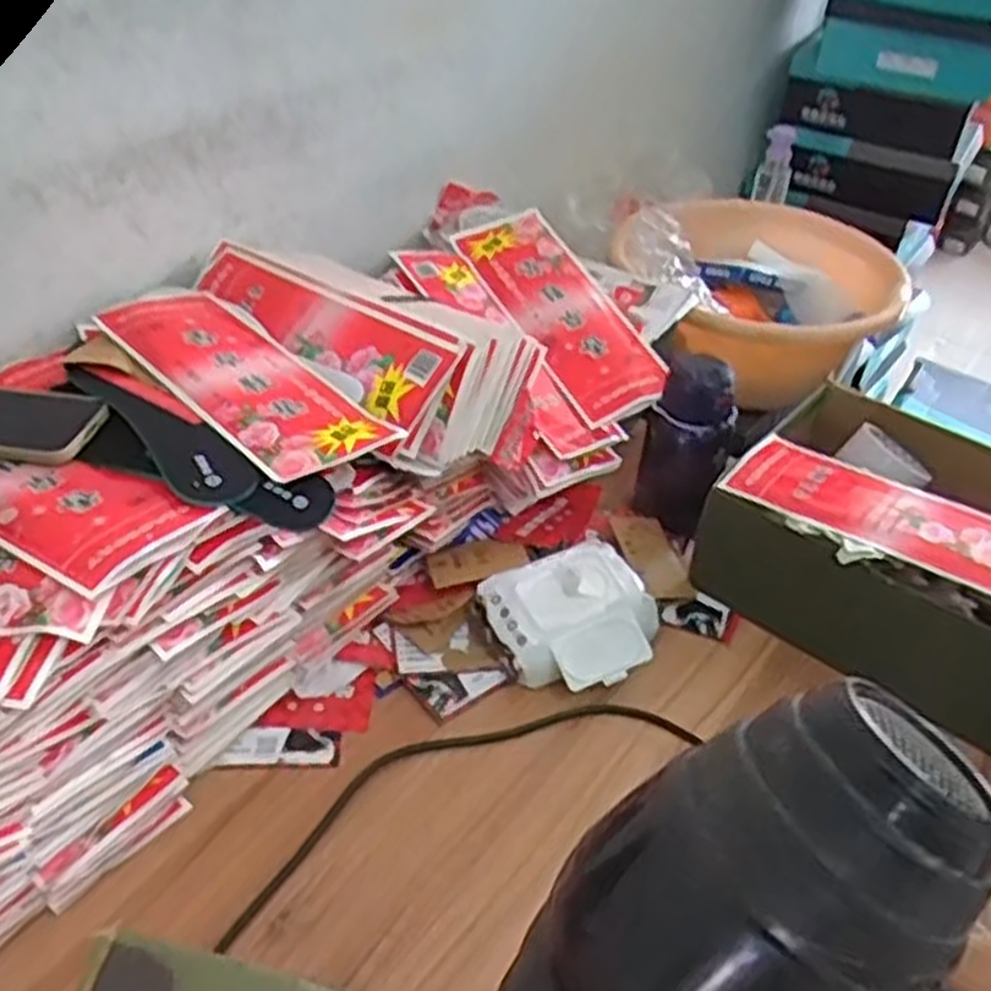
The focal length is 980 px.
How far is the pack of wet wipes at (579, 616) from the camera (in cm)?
90.2
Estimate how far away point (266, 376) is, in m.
0.821
